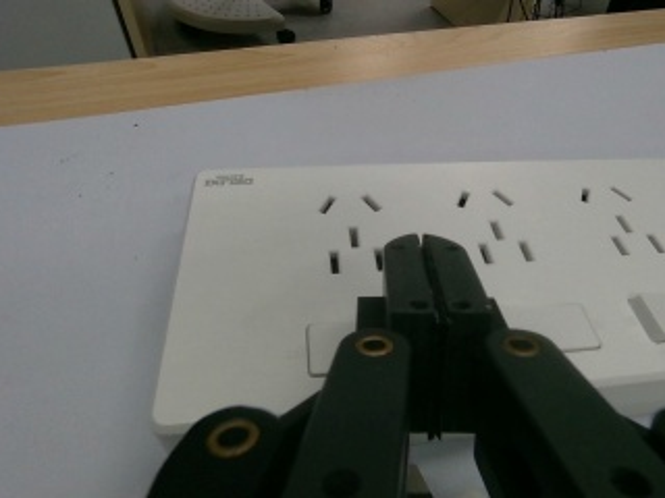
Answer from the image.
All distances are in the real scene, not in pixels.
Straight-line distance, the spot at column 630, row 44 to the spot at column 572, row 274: 31.6 cm.
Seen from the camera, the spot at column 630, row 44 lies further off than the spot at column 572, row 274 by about 20.9 cm.
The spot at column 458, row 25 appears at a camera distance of 174.8 cm.
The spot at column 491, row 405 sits 6.6 cm from the camera.
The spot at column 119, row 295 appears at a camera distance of 15.0 cm.
